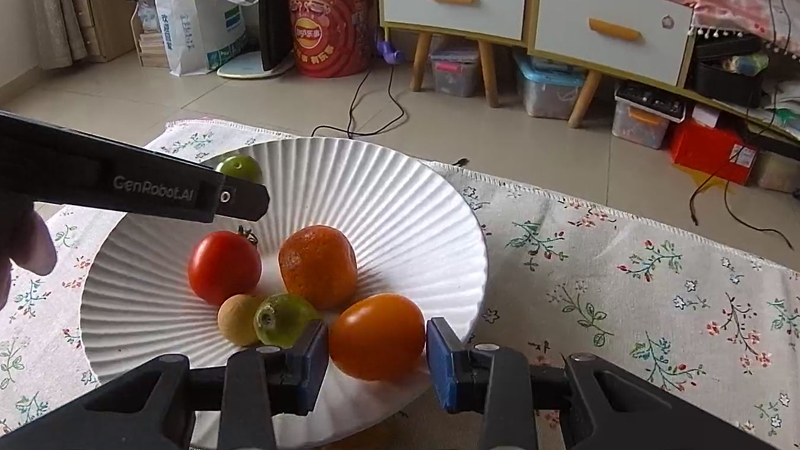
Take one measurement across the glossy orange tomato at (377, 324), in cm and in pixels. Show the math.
Physical size: about 2.9 cm
Edge pixels: (377, 294), (377, 381)
Apparent size = 381 - 294 = 87 px
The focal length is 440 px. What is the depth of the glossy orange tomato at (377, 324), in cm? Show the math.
Distance from the camera = focal length * physical size / apparent size = 440 * 2.9 / 87 = 14.7 cm
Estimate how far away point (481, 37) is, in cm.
97.5
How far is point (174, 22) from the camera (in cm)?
128.0
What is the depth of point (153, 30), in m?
1.428
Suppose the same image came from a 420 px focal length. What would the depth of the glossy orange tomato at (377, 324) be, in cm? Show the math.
Distance from the camera = focal length * physical size / apparent size = 420 * 2.9 / 87 = 14.0 cm
